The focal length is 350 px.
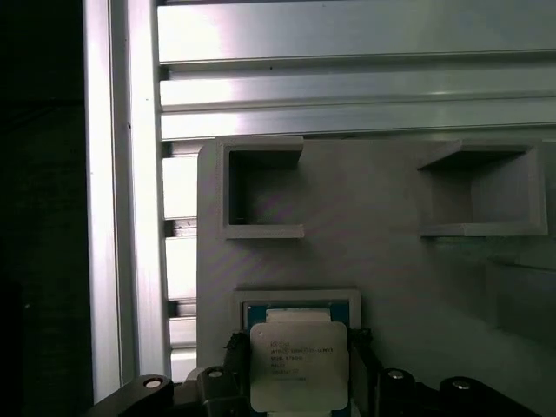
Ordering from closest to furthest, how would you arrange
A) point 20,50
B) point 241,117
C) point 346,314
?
point 346,314 < point 241,117 < point 20,50

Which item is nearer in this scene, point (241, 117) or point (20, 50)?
point (241, 117)

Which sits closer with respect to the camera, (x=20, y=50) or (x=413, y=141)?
(x=413, y=141)

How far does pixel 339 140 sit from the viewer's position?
0.561 feet

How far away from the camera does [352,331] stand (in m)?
0.152

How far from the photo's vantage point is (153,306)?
6.67 inches

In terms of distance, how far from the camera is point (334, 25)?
0.179 meters

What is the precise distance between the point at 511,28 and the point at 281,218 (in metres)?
0.160

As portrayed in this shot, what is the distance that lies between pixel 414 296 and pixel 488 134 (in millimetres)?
95

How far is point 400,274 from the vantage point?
16.8cm

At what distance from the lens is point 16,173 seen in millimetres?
993

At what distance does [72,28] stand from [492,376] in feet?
4.105

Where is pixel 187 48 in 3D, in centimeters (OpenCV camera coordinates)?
(-4.6, -8.5, 17.6)

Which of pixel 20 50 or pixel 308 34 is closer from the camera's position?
pixel 308 34

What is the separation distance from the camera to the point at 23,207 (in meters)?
0.990

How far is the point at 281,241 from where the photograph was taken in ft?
0.549

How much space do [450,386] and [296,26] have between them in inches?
6.82

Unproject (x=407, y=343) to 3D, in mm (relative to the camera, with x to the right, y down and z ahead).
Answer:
(63, 63, 166)

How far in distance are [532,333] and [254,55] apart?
0.595ft

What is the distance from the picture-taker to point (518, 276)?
0.493ft

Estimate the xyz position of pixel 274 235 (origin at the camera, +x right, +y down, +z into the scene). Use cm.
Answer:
(-0.1, 0.8, 12.8)

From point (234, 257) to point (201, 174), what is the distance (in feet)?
0.144

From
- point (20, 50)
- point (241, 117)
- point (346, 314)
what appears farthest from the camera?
point (20, 50)
